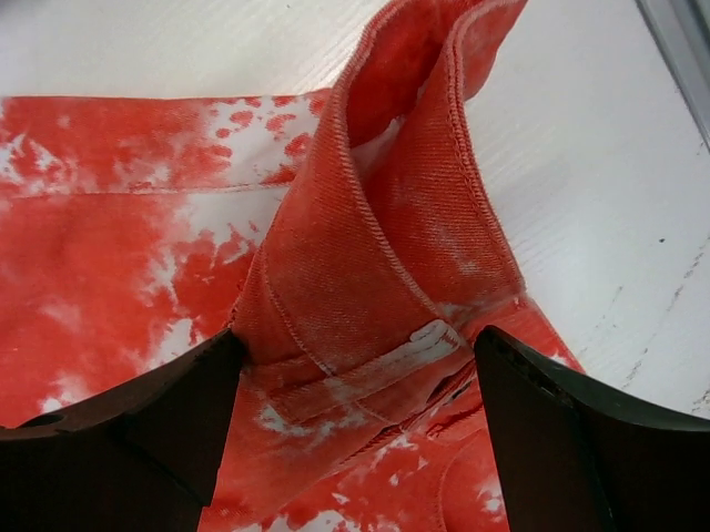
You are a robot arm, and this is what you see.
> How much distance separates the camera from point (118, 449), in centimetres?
7.3
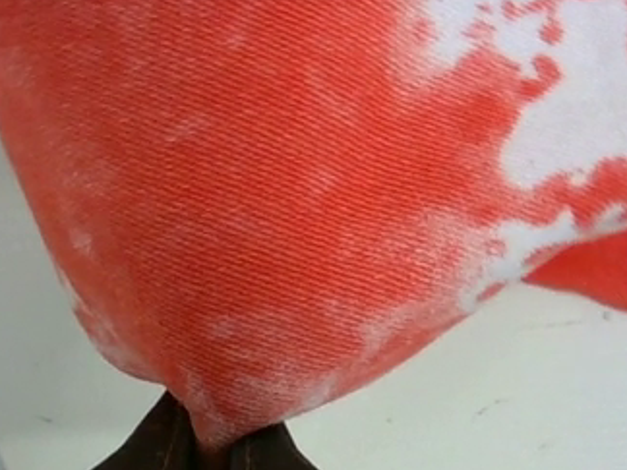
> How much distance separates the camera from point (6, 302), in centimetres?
23.4
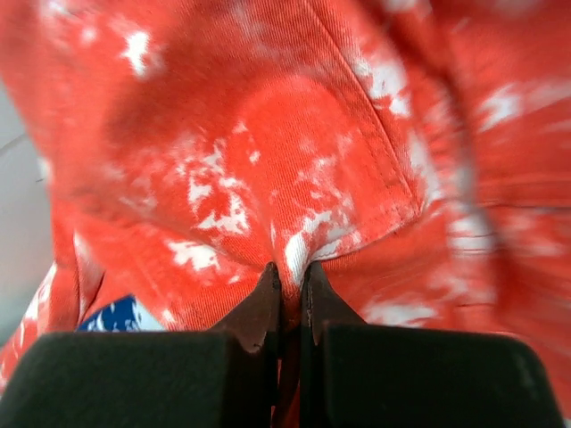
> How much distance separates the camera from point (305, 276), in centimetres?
12.2
